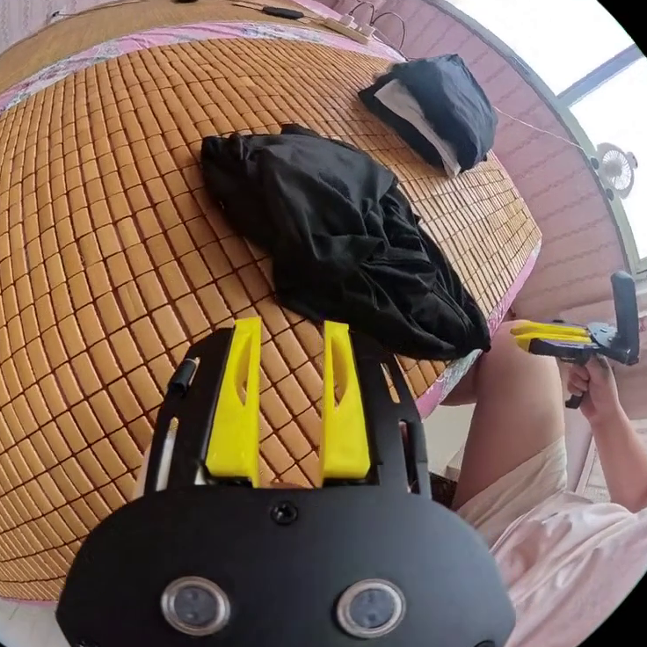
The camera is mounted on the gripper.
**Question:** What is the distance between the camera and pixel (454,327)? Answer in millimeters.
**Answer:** The depth is 300 millimeters.

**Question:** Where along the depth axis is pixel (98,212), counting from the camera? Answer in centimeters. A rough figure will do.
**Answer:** 17 centimeters, roughly.

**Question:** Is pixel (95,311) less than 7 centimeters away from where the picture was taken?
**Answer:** No.

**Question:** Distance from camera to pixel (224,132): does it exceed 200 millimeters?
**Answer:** Yes.

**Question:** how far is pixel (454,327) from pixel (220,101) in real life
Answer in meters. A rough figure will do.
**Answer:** roughly 0.46 meters

